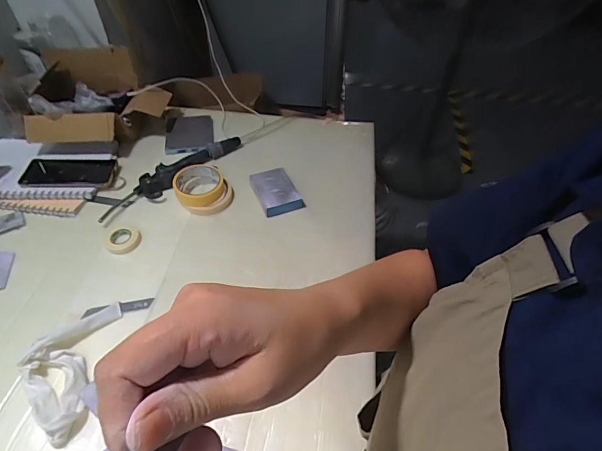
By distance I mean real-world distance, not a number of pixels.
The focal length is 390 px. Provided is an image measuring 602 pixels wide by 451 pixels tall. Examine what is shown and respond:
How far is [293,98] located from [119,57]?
411mm

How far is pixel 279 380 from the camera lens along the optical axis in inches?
6.33

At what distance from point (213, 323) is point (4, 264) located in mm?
632

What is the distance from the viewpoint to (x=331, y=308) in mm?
202

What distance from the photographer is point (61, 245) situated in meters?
0.646

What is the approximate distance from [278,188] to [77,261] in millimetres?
351

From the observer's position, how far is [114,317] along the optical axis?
55.9 centimetres

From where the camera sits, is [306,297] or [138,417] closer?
[138,417]

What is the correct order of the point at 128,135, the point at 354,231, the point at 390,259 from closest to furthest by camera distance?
1. the point at 390,259
2. the point at 354,231
3. the point at 128,135

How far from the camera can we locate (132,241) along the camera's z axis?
0.651 meters

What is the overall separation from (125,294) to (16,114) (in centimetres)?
50.4

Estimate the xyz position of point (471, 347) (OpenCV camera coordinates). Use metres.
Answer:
(0.091, 0.065, 0.206)

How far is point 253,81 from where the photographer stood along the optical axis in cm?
96.7

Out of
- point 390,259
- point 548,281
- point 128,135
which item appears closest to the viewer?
point 548,281

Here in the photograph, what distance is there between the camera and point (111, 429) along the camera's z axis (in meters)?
0.136

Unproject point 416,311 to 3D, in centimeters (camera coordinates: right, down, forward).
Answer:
(8.6, 6.4, 28.8)

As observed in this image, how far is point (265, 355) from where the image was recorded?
16.1cm

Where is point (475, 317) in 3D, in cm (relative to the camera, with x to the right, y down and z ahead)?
(9.8, 5.2, 21.7)

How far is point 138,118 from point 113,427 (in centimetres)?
76.3

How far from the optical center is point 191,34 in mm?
1042

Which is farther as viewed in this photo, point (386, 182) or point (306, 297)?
point (386, 182)

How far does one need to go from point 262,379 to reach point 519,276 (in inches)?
5.76
